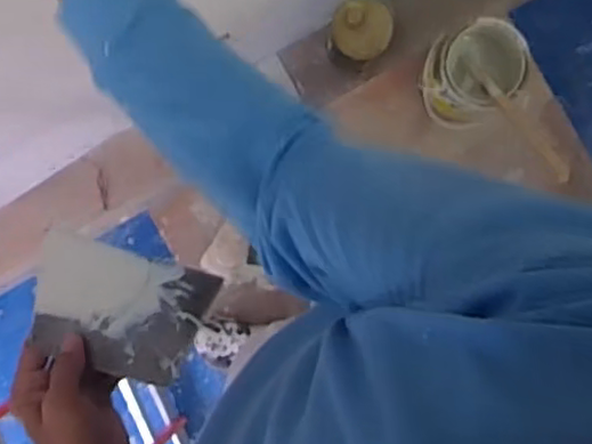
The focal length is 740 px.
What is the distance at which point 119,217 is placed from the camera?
225.6 centimetres

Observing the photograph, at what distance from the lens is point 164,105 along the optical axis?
0.454 m

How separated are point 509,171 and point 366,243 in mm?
1333

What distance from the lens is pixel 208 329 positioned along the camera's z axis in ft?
5.092

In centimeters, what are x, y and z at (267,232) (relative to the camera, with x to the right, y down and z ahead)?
(-1.7, 0.6, 43.8)

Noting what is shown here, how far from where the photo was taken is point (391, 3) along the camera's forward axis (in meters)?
2.101

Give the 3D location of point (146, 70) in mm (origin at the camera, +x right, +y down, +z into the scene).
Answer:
(-92, -93, 449)

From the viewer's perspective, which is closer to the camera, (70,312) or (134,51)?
(134,51)

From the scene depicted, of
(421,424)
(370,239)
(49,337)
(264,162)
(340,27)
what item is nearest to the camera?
(421,424)

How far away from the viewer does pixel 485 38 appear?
1.430 m

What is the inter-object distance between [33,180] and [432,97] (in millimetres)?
1262

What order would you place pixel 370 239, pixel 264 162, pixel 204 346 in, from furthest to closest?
pixel 204 346
pixel 264 162
pixel 370 239

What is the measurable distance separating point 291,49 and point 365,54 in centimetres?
22.0

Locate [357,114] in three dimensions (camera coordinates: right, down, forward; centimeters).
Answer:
(13.6, -23.7, 164.0)

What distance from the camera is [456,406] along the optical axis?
0.903 feet

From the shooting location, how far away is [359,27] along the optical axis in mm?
2131

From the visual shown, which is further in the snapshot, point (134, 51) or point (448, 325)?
point (134, 51)

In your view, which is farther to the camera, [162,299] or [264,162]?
[162,299]

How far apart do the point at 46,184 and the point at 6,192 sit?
0.381ft

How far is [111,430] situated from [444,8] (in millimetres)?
1922

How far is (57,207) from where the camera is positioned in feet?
7.323

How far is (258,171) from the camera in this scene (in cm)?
44.6

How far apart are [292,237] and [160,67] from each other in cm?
13.4
